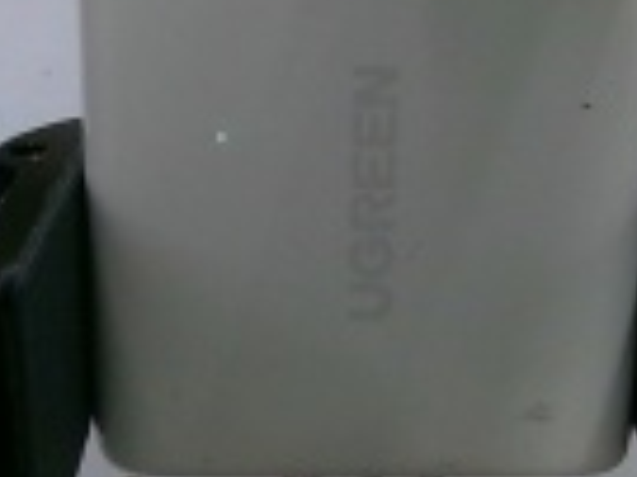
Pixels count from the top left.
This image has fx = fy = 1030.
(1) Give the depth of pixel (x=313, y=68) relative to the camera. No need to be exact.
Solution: 8 cm
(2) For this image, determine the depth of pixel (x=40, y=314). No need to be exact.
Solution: 8 cm
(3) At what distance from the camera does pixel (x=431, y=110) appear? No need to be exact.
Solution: 9 cm
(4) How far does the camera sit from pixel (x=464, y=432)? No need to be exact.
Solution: 9 cm
